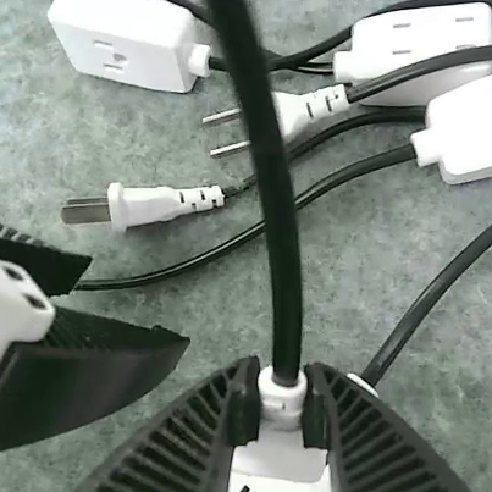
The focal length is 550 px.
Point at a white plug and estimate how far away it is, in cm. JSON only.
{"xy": [127, 206], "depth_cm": 18.7}
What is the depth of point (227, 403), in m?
0.11
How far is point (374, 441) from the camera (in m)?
0.10
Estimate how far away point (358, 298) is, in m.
0.19
